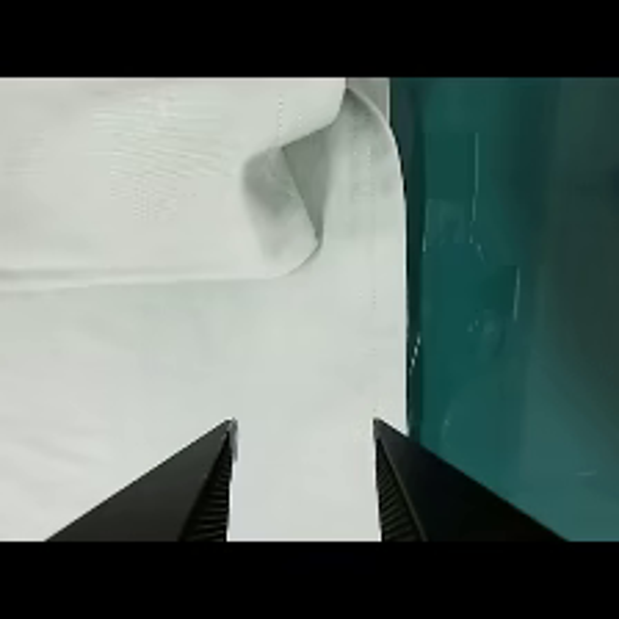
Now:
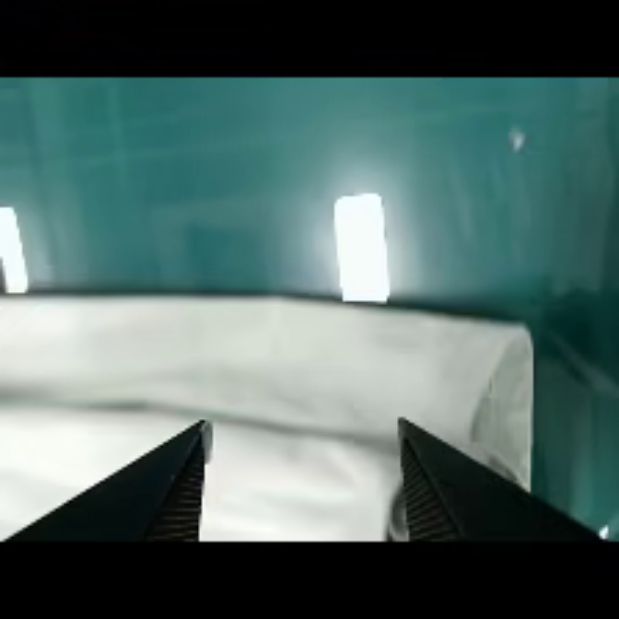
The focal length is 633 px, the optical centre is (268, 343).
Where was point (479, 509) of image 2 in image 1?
on the gripper
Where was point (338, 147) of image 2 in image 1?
out of view
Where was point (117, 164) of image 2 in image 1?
out of view
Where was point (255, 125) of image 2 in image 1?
out of view
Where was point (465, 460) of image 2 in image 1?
on the gripper
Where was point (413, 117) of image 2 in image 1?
out of view
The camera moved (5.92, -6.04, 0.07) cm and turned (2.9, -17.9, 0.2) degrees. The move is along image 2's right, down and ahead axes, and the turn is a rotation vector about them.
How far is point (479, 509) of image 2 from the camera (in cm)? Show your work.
Match in image 1: it moves with the camera, so can't triangulate
Estimated depth ≈ 12.3 cm
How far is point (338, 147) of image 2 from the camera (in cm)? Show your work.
Match in image 1: out of view, so can't triangulate
Estimated depth ≈ 25.7 cm
